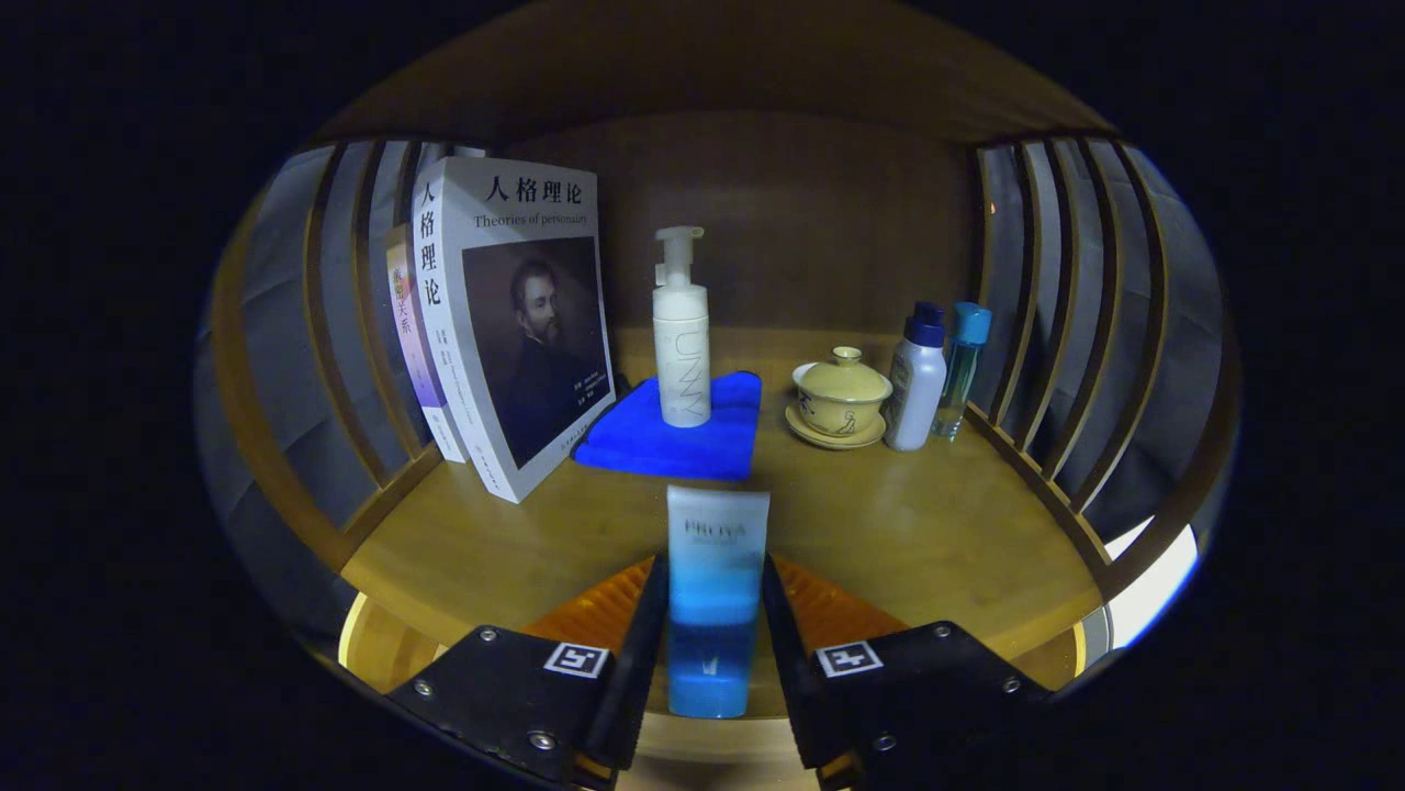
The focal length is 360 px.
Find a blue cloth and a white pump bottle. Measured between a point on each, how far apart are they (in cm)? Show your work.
Blue cloth: pixel (631, 443), depth ≈ 26.5 cm
White pump bottle: pixel (681, 298), depth ≈ 24.8 cm
Gap in the image plane ≈ 12.7 cm
Depth gap = 26.5 − 24.8 = 1.7 cm
Total distance = √(gap in the image plane² + depth gap²) = √(12.7² + 1.7²) = 12.8 cm
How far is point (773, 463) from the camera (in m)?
0.273
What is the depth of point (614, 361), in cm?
39.7
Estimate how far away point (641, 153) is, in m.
0.272
